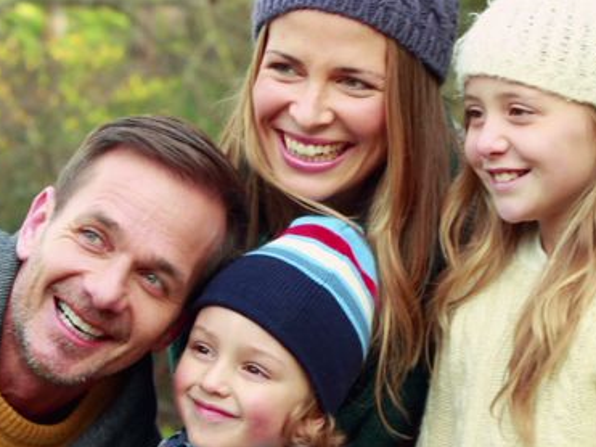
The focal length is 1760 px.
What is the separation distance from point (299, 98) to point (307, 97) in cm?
2

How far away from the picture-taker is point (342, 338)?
145 inches

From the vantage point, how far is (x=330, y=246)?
151 inches

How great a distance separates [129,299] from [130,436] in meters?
0.44

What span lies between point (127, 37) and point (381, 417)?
14679 mm

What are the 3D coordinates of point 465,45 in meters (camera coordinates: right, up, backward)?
(0.36, 0.39, -3.84)

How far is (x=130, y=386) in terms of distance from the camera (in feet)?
13.3

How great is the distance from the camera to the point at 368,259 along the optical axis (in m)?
3.90

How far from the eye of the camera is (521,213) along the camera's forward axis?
145 inches

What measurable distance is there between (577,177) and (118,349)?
1034 mm

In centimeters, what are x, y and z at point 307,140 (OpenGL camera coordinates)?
(2, 19, -405)

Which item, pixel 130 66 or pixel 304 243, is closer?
pixel 304 243

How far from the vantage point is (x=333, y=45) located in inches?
159

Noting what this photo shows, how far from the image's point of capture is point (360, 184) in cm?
416

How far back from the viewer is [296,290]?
11.9 ft

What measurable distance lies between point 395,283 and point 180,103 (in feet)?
30.4

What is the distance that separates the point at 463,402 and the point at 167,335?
2.16 ft

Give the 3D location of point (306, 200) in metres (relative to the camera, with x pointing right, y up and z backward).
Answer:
(0.02, 0.05, -4.03)

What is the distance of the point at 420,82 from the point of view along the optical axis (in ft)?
13.6
